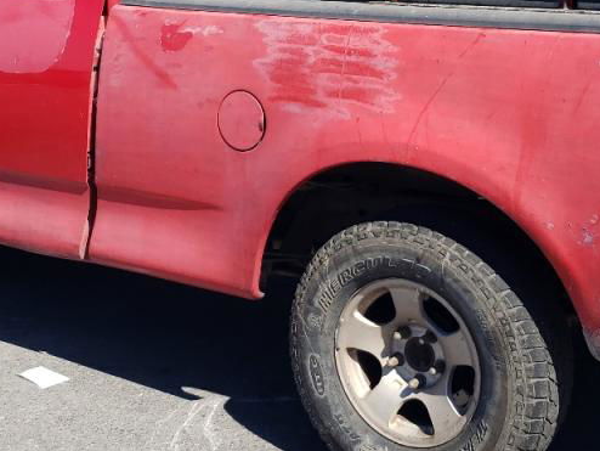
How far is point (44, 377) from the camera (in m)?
4.46
